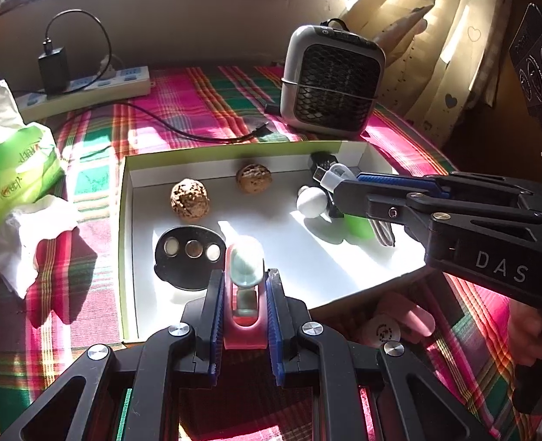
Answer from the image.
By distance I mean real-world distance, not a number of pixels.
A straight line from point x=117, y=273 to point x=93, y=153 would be 18.0cm long.
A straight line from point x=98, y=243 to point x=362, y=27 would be 66.2cm long.
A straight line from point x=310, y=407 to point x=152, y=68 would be 54.8cm long.
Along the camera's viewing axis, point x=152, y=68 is 41.0cm out.
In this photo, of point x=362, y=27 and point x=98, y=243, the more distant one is point x=362, y=27.
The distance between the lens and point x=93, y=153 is 22.7cm.
